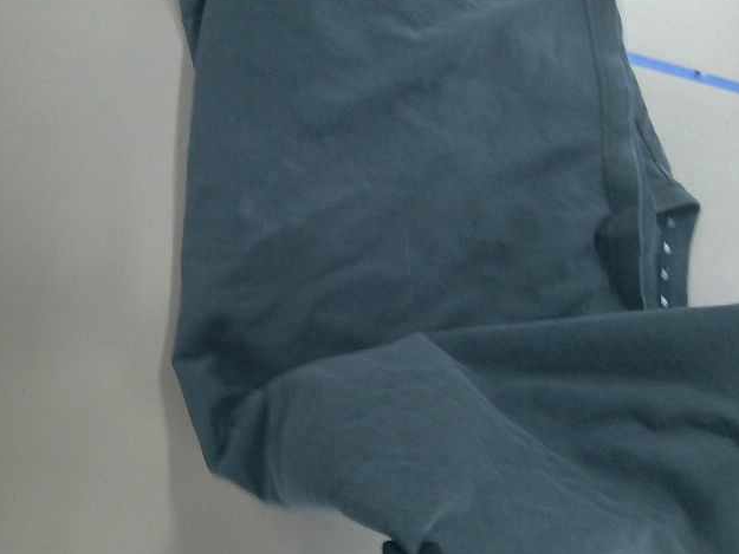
[request] How far does the spot at pixel [679, 84] lie from the point of view of this shot?
[reply] ~17.4 inches
[request] Need to know if the spot at pixel [120, 268] is further from the camera than the spot at pixel [410, 154]. Return a boolean.
[reply] false
[request] depth of the spot at pixel [370, 37]
[reply] ~14.5 inches
[request] At what distance from the camera does the spot at pixel [86, 277] appear?
[reply] ~12.4 inches
[request] How far into the scene is the spot at pixel [198, 421], counting from the camera?
[reply] ~12.2 inches
[request] How far is the spot at pixel [198, 421] away from the spot at pixel [86, 277]?
[reply] ~4.1 inches
[request] Give me the depth of the spot at pixel [190, 128].
[reply] ~13.2 inches
